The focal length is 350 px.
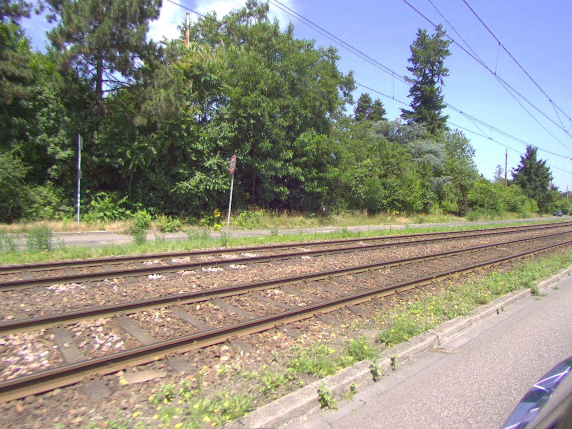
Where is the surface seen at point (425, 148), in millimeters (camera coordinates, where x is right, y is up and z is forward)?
(15637, 7170, 41254)

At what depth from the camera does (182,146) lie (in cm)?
1668

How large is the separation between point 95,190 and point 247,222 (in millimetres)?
8067

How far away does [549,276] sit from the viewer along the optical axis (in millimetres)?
8132

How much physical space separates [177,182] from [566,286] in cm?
1416

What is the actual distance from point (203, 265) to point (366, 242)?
8.21 meters

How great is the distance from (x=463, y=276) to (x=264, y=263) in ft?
14.6

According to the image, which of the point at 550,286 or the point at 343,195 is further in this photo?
the point at 343,195

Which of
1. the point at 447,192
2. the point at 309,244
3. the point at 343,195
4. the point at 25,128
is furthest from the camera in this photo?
the point at 447,192

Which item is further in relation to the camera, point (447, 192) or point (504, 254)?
point (447, 192)

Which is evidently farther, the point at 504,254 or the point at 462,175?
the point at 462,175

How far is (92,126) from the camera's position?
52.4 ft

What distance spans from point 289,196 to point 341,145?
492cm

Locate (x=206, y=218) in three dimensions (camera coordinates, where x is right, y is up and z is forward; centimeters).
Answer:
(-409, -20, 1800)

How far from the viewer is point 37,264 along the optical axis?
668 cm

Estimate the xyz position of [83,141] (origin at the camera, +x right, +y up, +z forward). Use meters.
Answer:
(-8.89, 3.09, 14.97)

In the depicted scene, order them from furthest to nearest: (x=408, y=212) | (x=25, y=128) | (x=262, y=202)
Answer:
(x=408, y=212)
(x=262, y=202)
(x=25, y=128)

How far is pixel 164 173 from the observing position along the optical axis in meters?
17.6

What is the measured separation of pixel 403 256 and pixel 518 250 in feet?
19.5

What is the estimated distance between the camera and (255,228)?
2013 cm

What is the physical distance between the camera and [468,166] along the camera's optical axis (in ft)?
143

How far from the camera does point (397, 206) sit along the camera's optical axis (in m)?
33.3

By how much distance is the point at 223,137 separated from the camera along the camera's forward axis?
63.5 feet
